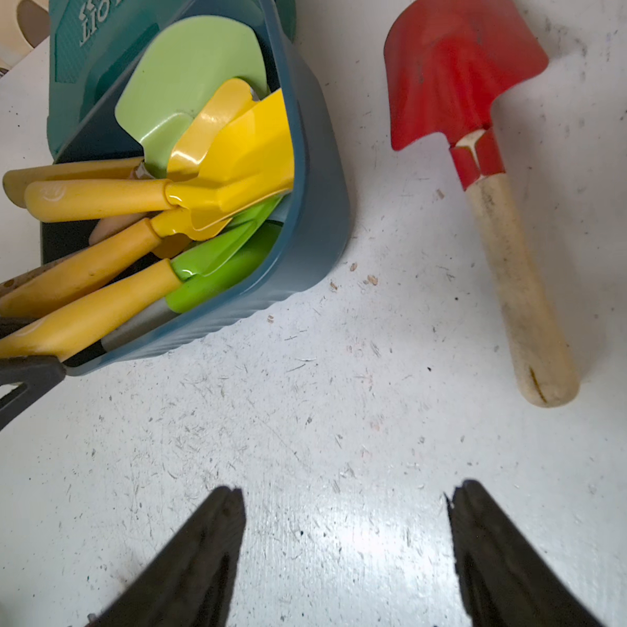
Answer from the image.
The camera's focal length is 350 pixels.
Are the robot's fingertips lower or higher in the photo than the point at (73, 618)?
Higher.
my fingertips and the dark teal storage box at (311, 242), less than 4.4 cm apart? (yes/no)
No.
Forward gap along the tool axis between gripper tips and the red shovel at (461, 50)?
12.5 cm.
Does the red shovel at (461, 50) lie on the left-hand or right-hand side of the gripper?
Right.
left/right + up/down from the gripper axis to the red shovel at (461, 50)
Right by 5.3 cm, up by 11.3 cm.
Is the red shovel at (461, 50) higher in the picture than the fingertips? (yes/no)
Yes.
